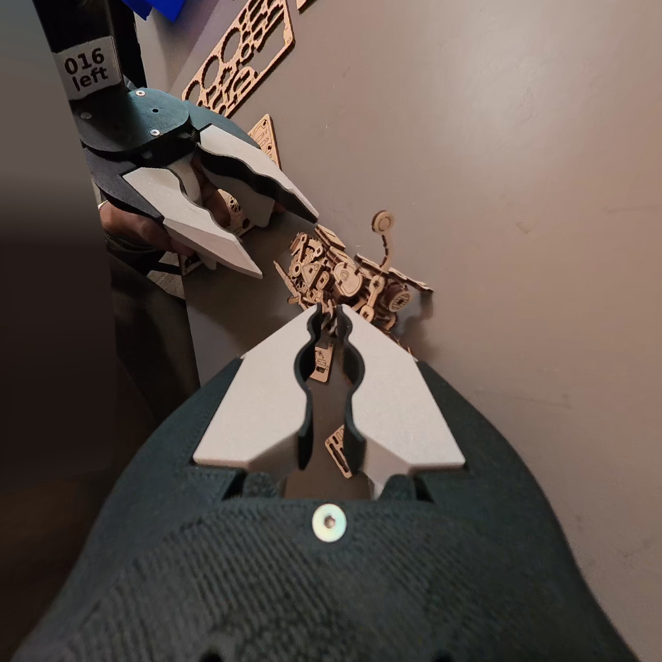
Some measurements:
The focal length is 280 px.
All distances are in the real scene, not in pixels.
Prompt: Let me check the distance from pixel (640, 612) to pixel (557, 504). Tell me briefly.
Response: 4.2 centimeters

Prompt: Tell which is farther away: pixel (512, 2) or pixel (138, 373). Answer in a sentence.
Response: The more distant is pixel (138, 373).

Prompt: Give me the direct distance from pixel (512, 2) to pixel (527, 163). Tell me briefly.
Response: Looks like 8.9 centimeters.

Prompt: Which of pixel (449, 20) or pixel (527, 163) is the shorter distance from the camera? Answer in a sentence.
Response: It's pixel (527, 163).

Prompt: Guess how far pixel (640, 612) is from the lens. Tell me briefly.
Response: Depth: 11.1 centimeters.

Prompt: How far away from the viewer does pixel (198, 634) sit? Tell me briefly.
Response: Estimated at 3.8 centimeters.

